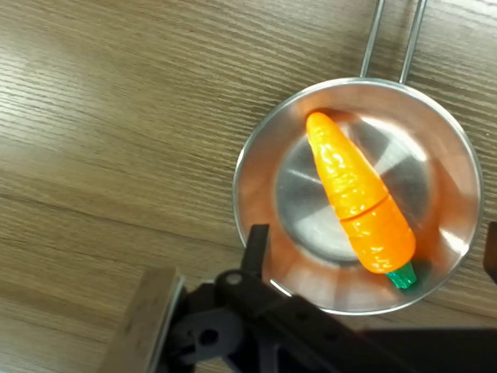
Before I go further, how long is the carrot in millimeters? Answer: 115
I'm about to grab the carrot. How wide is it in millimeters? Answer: 32
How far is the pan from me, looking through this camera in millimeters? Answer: 224
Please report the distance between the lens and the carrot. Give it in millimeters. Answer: 213
